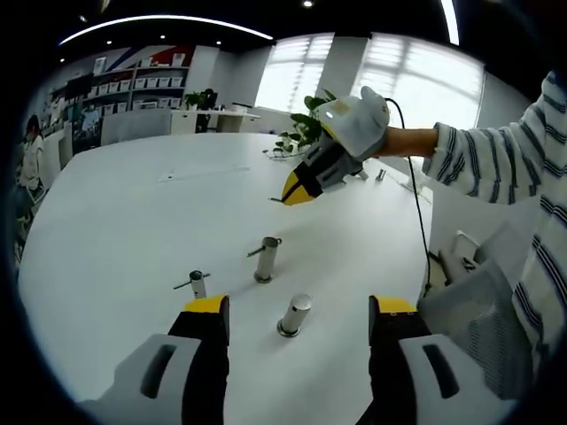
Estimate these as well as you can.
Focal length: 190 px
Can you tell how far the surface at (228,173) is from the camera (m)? Along the camera's viewing axis, the surface at (228,173) is 0.506 metres out.
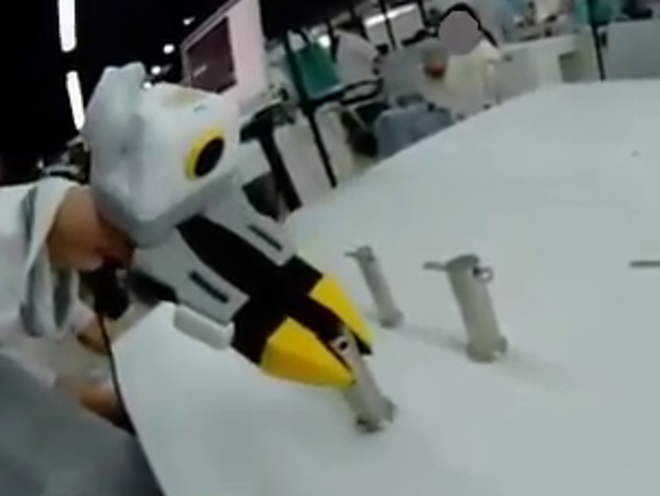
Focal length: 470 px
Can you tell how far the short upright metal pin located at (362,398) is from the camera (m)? Along the camera's viewing axis, the short upright metal pin located at (362,398) is 0.247 metres out.
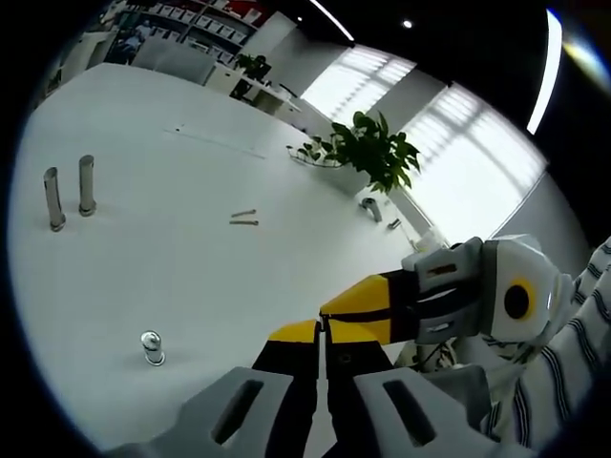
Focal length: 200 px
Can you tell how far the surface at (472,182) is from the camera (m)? Along the camera's viewing axis, the surface at (472,182) is 1.794 metres out.
